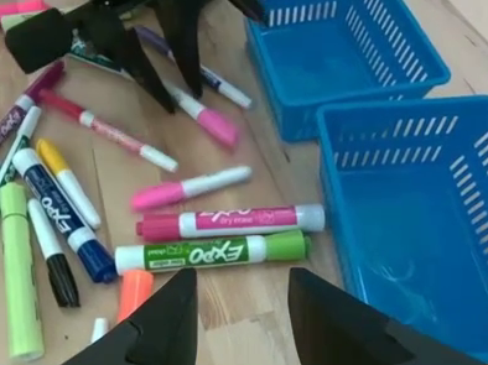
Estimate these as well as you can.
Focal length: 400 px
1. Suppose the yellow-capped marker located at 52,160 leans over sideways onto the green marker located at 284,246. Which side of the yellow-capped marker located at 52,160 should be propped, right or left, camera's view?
right
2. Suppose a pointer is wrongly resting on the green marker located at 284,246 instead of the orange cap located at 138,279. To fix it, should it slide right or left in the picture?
left
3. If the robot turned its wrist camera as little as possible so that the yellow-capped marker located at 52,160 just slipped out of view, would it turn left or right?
right
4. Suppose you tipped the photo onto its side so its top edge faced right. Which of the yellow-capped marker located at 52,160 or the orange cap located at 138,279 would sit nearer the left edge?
the orange cap
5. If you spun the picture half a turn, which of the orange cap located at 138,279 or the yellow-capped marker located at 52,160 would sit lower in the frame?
the yellow-capped marker
